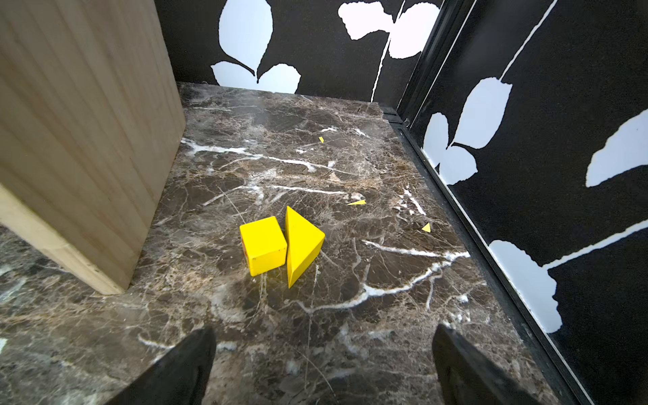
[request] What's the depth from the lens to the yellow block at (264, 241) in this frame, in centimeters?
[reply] 17.0
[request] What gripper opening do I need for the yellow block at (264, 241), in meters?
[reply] 0.030
